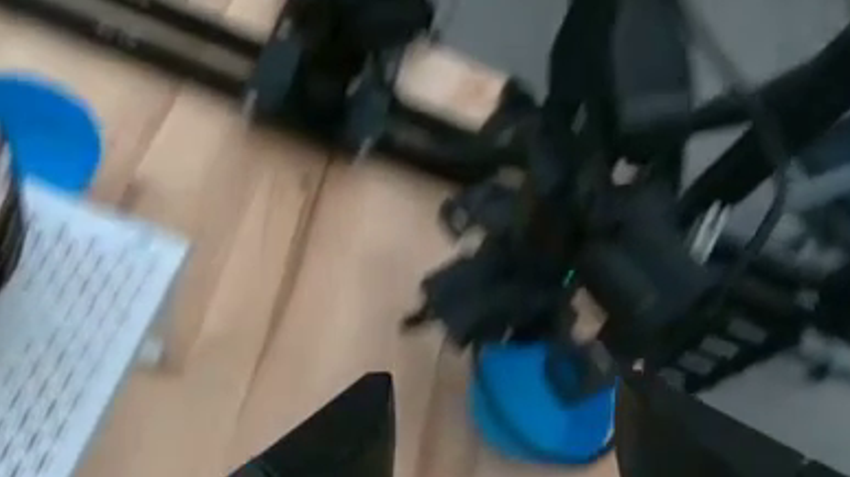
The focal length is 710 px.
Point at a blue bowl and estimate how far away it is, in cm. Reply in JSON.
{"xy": [40, 113], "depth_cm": 53.1}
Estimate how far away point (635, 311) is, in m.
0.38
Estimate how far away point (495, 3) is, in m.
2.48
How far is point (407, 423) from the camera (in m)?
0.55
